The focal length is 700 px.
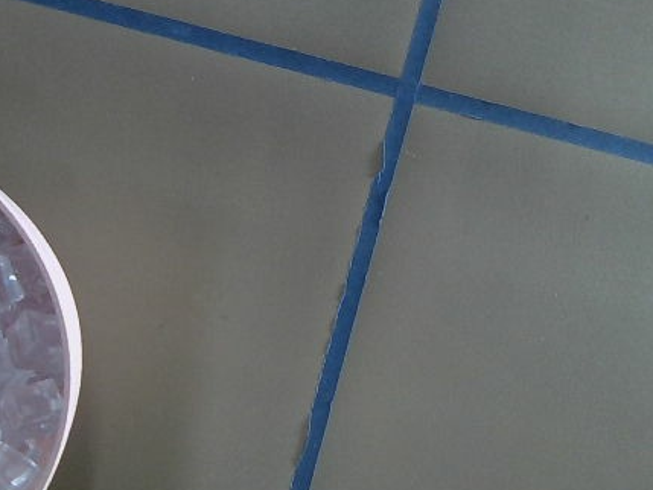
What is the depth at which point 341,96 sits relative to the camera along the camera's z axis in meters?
0.370

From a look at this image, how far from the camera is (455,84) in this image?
37.3 centimetres

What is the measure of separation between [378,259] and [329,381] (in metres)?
0.070

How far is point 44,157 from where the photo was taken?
36.4cm

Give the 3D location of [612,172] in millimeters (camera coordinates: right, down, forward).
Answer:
(149, -38, 378)

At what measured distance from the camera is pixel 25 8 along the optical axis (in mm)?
362

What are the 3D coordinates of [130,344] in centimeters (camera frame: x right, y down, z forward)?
(-10.5, 5.3, 36.9)

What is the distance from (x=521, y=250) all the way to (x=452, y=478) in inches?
5.03

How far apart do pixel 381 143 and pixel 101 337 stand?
180 millimetres

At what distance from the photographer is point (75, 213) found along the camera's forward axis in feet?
1.199

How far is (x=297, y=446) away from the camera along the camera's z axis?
1.230 ft

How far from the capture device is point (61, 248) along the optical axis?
0.366 meters

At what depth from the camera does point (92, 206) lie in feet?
1.201

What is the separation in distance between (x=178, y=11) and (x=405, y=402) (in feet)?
0.780

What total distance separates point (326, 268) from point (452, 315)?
0.072m

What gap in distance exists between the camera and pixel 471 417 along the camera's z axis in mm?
379

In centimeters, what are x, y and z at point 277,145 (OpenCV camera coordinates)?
(-2.6, -5.2, 37.0)

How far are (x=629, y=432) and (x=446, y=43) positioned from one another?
0.751 feet
